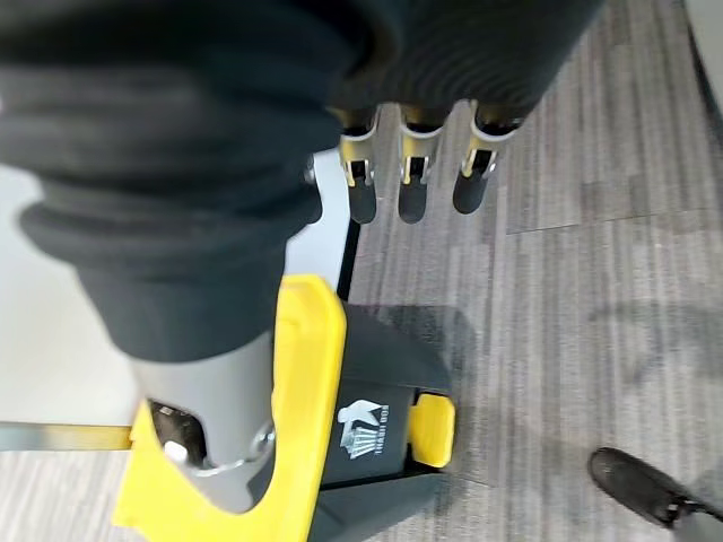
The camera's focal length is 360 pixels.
Operator: Range to the spot at [168, 448] (millimeters)?
Robot: 73
Operator: The spot at [168, 448] is how far from the spot at [463, 448] (millimeters)?
Robot: 649
Operator: How far does the camera sit from the spot at [673, 285] (millimeters)?
Robot: 535
Operator: Which has the larger depth value, the spot at [237, 470] or the spot at [463, 448]?
Robot: spot at [463, 448]
Operator: Quick one: depth of the spot at [505, 114] (millimeters)?
Robot: 99
Operator: closest to cam between the spot at [643, 41] and the spot at [212, 113]?
Robot: spot at [212, 113]
